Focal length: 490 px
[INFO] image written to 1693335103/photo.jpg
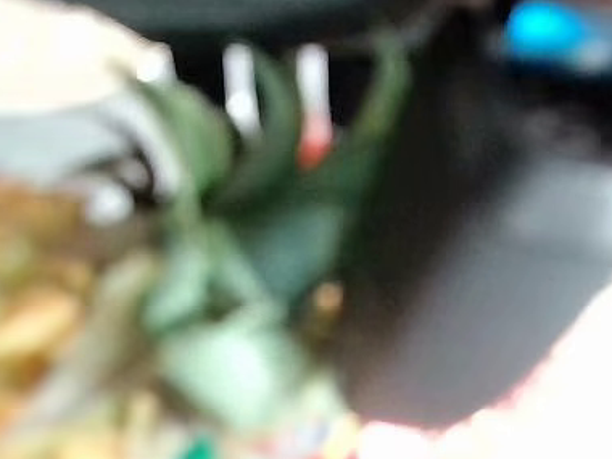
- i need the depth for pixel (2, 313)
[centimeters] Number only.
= 7
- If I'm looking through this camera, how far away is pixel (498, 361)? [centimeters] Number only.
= 6
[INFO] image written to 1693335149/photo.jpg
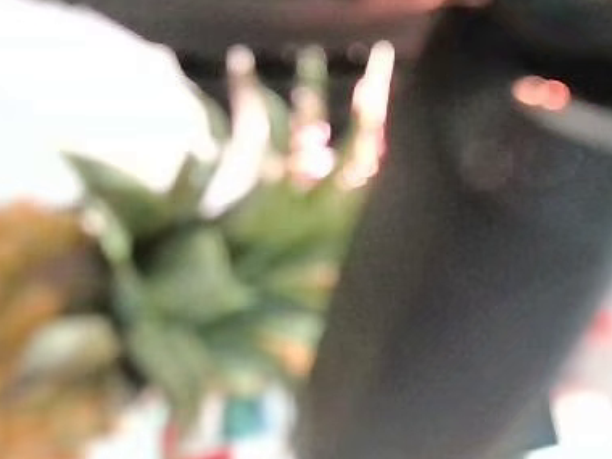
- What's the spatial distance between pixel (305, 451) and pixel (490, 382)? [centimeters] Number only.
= 4
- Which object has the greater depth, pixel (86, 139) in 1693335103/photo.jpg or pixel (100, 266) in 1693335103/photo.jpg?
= pixel (86, 139) in 1693335103/photo.jpg
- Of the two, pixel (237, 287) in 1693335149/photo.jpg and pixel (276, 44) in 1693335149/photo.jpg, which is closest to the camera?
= pixel (276, 44) in 1693335149/photo.jpg
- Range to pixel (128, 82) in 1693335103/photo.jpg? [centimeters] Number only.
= 8
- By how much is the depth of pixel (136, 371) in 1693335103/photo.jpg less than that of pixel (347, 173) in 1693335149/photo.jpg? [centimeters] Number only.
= 2
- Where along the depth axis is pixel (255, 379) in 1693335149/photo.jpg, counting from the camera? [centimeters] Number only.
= 11
